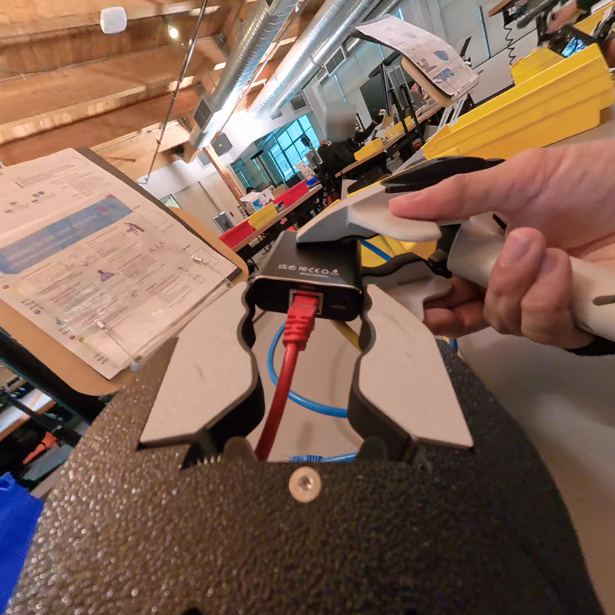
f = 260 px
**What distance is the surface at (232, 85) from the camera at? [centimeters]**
about 419.9 centimeters

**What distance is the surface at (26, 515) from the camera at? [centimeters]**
about 27.2 centimeters

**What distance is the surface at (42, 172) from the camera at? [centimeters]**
about 49.1 centimeters

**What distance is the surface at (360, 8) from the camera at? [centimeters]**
about 486.5 centimeters

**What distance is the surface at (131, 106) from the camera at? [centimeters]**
about 463.0 centimeters

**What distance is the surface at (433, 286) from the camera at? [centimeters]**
about 16.2 centimeters

